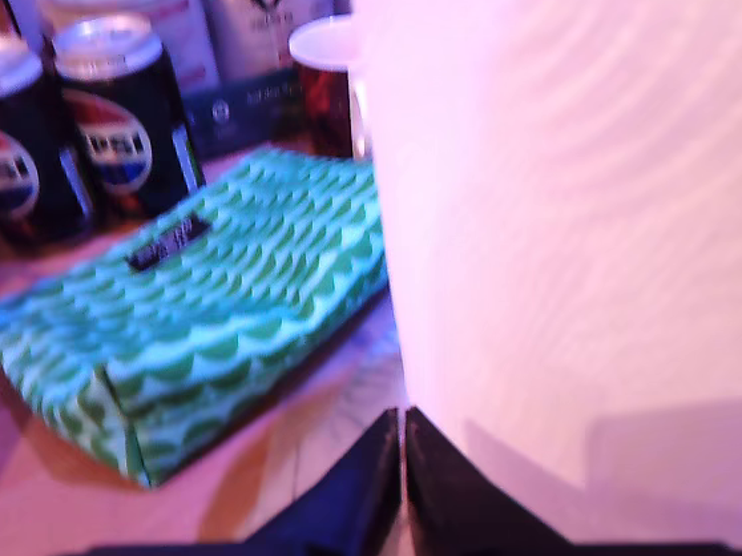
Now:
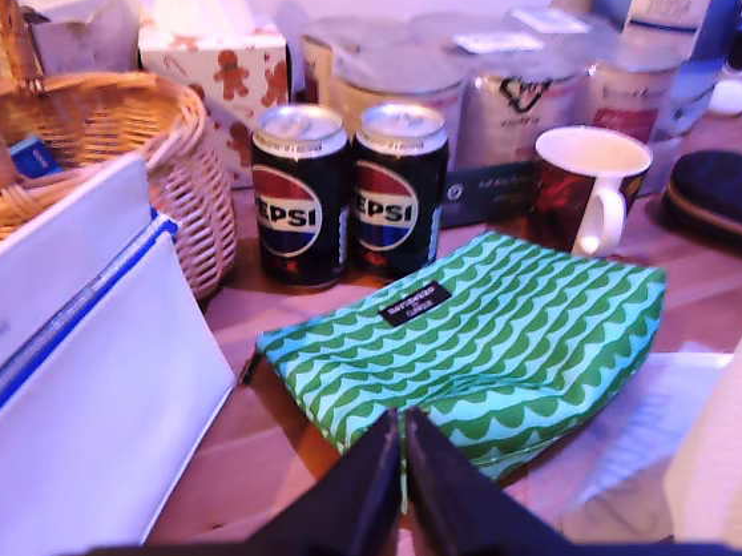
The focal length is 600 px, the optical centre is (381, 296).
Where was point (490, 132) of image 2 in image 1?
[243, 38]
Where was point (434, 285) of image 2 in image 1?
[192, 218]
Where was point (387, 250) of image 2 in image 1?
[136, 189]
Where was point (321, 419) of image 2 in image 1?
[27, 395]
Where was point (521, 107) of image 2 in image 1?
[267, 4]
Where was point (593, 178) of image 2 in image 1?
[345, 73]
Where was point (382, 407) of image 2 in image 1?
[89, 366]
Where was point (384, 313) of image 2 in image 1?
[132, 259]
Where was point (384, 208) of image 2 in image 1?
[109, 142]
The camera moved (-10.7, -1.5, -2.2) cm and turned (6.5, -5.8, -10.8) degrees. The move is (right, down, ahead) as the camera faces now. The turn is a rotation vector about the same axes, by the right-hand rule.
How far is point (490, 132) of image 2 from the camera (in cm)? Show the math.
Same point in image 1: (243, 38)
Lens distortion: small
Corrected for the turn = (243, 38) rotated by (-6.5, 5.8, 10.8) degrees = (351, 104)
Disparity in x = 351 - 490 = -139 px
Pixels from centre = 351 - 381 = -30 px
Depth = (focal length × move right - pixels from centre × move ahead) / disparity = (600 × (-10.7) - (-30) × (-2.2)) / (-139) = (-6420 - 66) / (-139) = -6486 / (-139) = 46.7 cm
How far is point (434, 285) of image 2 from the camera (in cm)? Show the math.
Same point in image 1: (192, 218)
Lens distortion: small
Corrected for the turn = (192, 218) rotated by (-6.5, 5.8, 10.8) degrees = (269, 260)
Disparity in x = 269 - 434 = -165 px
Pixels from centre = 269 - 381 = -112 px
Depth = (focal length × move right - pixels from centre × move ahead) / disparity = (600 × (-10.7) - (-112) × (-2.2)) / (-165) = (-6420 - 246.4) / (-165) = -6666.4 / (-165) = 40.4 cm
